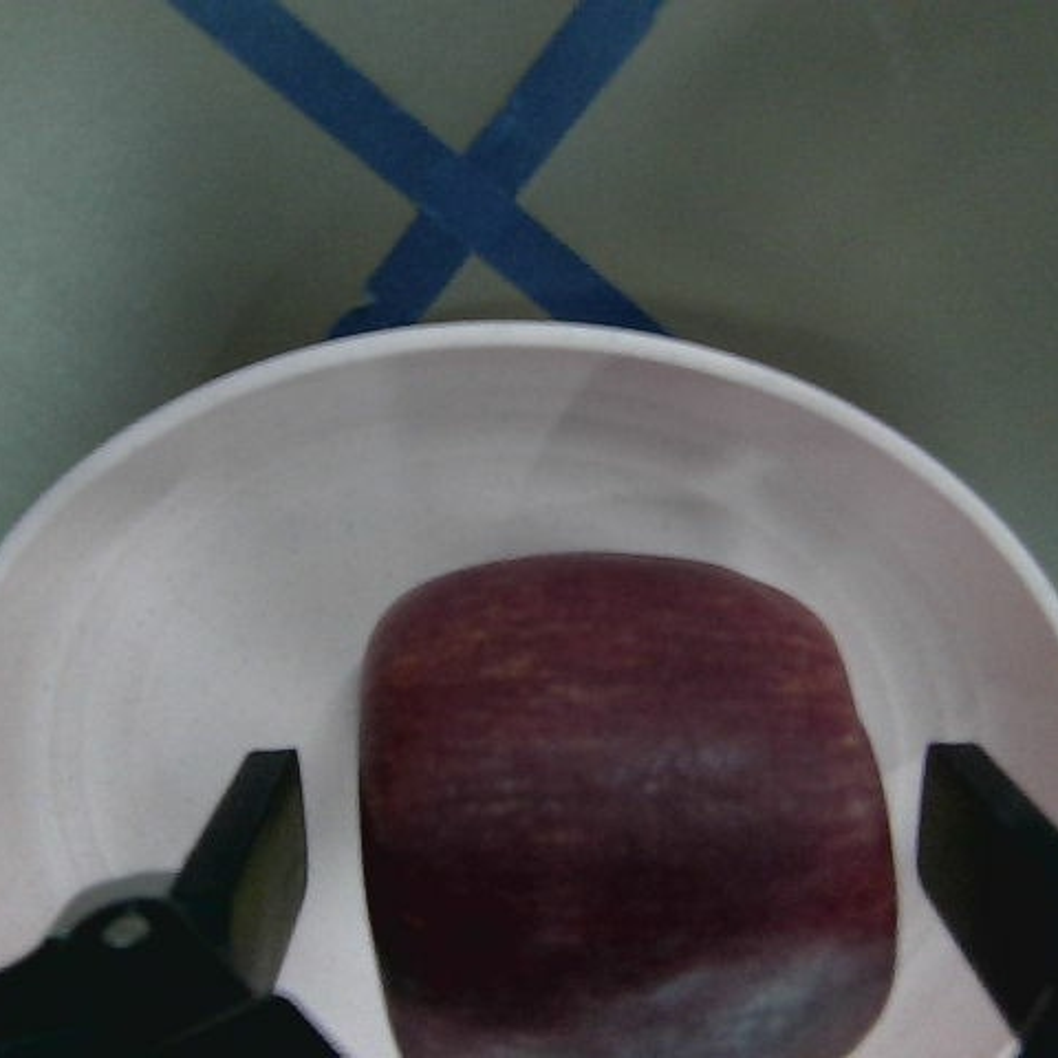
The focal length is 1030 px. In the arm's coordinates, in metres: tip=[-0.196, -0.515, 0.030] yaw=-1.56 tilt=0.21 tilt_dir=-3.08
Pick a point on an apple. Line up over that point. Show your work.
Apple: pixel (627, 814)
Going straight down, the gripper lands at: (608, 775)
Error right in the picture: about -0.001 m
Error up in the picture: about 0.023 m, ignoring height (the point only appears below the landing spot because of the viewpoint)
Picture right, in the arm's axes = (cos(yaw), sin(yaw)) = (cos(-1.56), sin(-1.56)) = (0.011, -1.000)
Picture up, in the arm's axes = (-sin(yaw), cos(yaw)) = (1.000, 0.011)
Move = error right * picture right + error up * picture up = -0.001 * (0.011, -1.000) + 0.023 * (1.000, 0.011) = (0.023, 0.001) m
Target = tip + move = (-0.196, -0.515) + (0.023, 0.001) = (-0.173, -0.514) m
Length of the move = sqrt(0.023^2 + 0.001^2) = 0.023 m
Lined up before moving (within 0.02 m)? 0.023 >= 0.02, so no
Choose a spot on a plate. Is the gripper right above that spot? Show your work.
Plate: pixel (170, 622)
Going straight down, the gripper lands at: (608, 775)
Error right in the picture: about -0.074 m
Error up in the picture: about 0.015 m
Picture right, in the arm's axes = (cos(yaw), sin(yaw)) = (cos(-1.56), sin(-1.56)) = (0.011, -1.000)
Picture up, in the arm's axes = (-sin(yaw), cos(yaw)) = (1.000, 0.011)
Move = error right * picture right + error up * picture up = -0.074 * (0.011, -1.000) + 0.015 * (1.000, 0.011) = (0.014, 0.074) m
Target = tip + move = (-0.196, -0.515) + (0.014, 0.074) = (-0.182, -0.441) m
Length of the move = sqrt(0.014^2 + 0.074^2) = 0.075 m
Lined up (within 0.02 m)? 0.075 >= 0.02, so no
